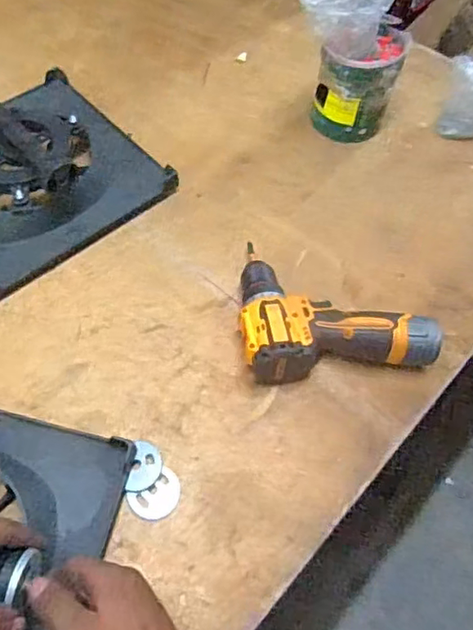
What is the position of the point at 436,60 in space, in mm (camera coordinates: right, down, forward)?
(322, -410, 920)

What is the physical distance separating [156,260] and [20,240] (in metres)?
0.166

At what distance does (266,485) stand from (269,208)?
1.164 feet

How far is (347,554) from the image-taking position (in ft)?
4.130

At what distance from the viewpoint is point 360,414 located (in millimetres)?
618

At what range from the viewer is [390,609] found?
4.050 ft

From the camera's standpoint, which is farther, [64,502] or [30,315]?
[30,315]

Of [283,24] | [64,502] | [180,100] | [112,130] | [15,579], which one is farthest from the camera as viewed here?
[283,24]

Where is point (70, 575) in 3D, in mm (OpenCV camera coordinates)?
(-121, 189, 423)

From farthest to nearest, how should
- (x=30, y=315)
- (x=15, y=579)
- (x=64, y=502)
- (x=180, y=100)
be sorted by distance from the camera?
(x=180, y=100), (x=30, y=315), (x=64, y=502), (x=15, y=579)

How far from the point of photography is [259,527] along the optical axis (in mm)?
553

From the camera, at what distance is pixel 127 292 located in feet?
2.215

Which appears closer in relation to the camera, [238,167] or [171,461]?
[171,461]

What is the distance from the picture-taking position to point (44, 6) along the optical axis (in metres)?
0.919

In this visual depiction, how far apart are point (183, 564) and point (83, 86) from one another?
0.673 m

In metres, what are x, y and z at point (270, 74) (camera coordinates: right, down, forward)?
(0.054, -0.378, 0.884)

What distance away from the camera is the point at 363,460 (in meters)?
0.594

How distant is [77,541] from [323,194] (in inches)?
20.17

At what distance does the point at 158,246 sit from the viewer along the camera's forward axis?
708 millimetres

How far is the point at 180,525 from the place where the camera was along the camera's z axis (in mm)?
549

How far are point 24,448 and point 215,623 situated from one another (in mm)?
227

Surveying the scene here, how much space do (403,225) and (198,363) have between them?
323 mm

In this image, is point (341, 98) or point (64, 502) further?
point (341, 98)
